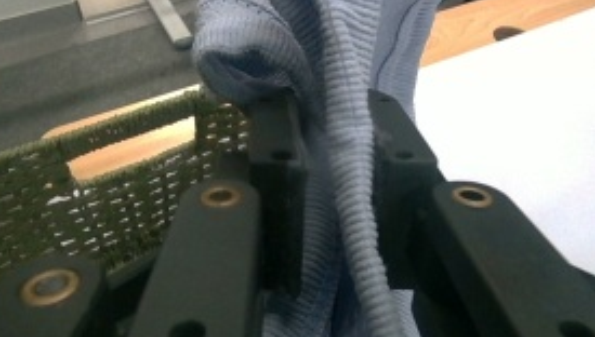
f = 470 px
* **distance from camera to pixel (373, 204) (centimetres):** 9.1
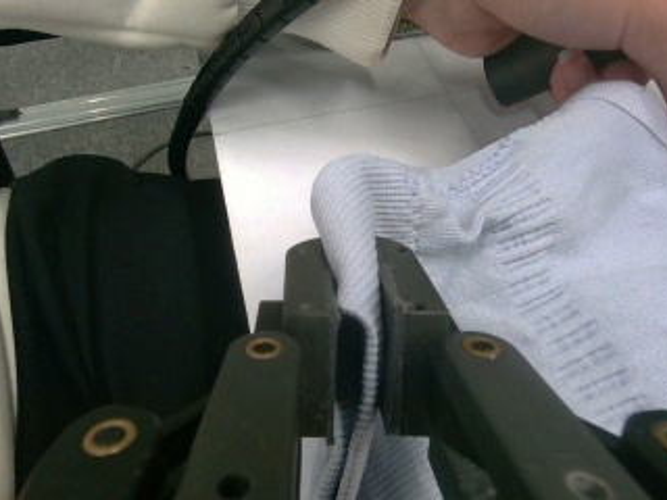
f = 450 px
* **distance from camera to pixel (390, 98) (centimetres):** 20.6
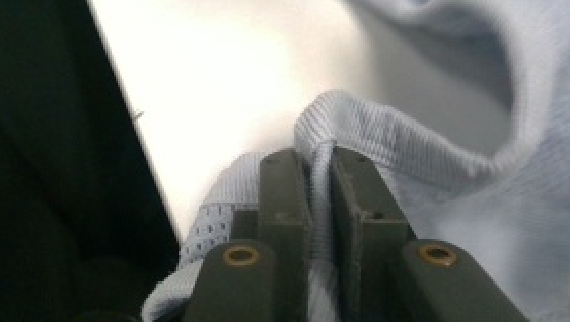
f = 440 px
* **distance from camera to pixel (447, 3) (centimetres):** 13.5
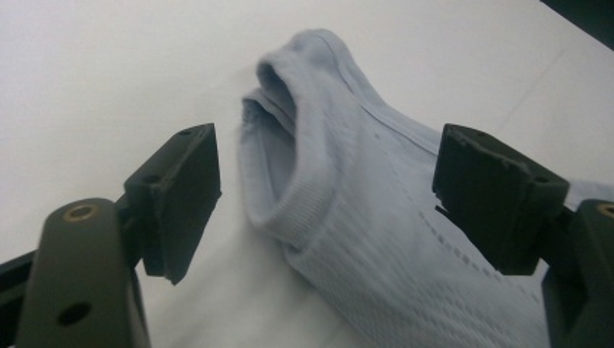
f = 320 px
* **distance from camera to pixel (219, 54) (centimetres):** 20.4
